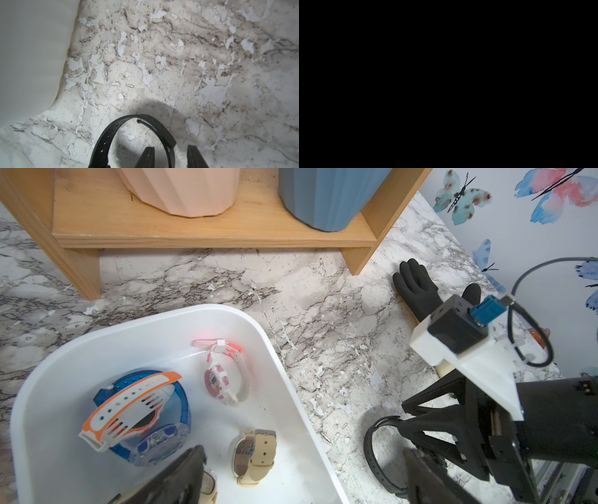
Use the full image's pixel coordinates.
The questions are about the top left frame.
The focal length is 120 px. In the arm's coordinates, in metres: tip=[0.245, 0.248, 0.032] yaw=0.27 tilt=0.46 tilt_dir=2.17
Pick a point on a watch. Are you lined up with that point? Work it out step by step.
Watch: pixel (102, 146)
Where the gripper would land: (167, 153)
Error right in the picture ≈ -0.062 m
Error up in the picture ≈ -0.004 m
Picture right, in the arm's axes = (cos(yaw), sin(yaw)) = (cos(0.27), sin(0.27)) = (0.964, 0.267)
Picture up, in the arm's axes = (-sin(yaw), cos(yaw)) = (-0.267, 0.964)
Move = error right × picture right + error up × picture up = -0.062 × (0.964, 0.267) + (-0.004) × (-0.267, 0.964) = (-0.059, -0.020) m
New position = tip + move = (0.245, 0.248) + (-0.059, -0.020) = (0.186, 0.228) m
Length of the move = √((-0.059)² + (-0.020)²) = 0.062 m
Lined up (within 0.02 m)? 0.062 ≥ 0.02, so no
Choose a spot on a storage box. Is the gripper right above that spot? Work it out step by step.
Storage box: pixel (27, 41)
Where the gripper would land: (167, 153)
Error right in the picture ≈ -0.105 m
Error up in the picture ≈ 0.080 m
Picture right, in the arm's axes = (cos(yaw), sin(yaw)) = (cos(0.27), sin(0.27)) = (0.964, 0.267)
Picture up, in the arm's axes = (-sin(yaw), cos(yaw)) = (-0.267, 0.964)
Move = error right × picture right + error up × picture up = -0.105 × (0.964, 0.267) + 0.080 × (-0.267, 0.964) = (-0.123, 0.049) m
New position = tip + move = (0.245, 0.248) + (-0.123, 0.049) = (0.122, 0.297) m
Length of the move = √((-0.123)² + 0.049²) = 0.132 m
Lined up (within 0.02 m)? 0.132 ≥ 0.02, so no
